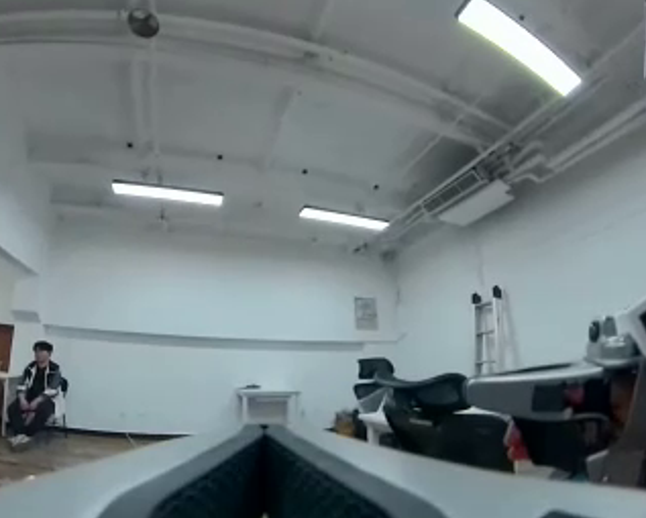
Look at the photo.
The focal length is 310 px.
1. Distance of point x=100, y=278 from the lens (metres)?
3.642
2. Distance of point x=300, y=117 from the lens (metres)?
3.094
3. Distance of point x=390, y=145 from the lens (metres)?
3.582
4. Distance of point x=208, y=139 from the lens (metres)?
3.191
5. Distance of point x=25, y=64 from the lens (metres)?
1.743
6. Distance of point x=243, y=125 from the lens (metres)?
3.087
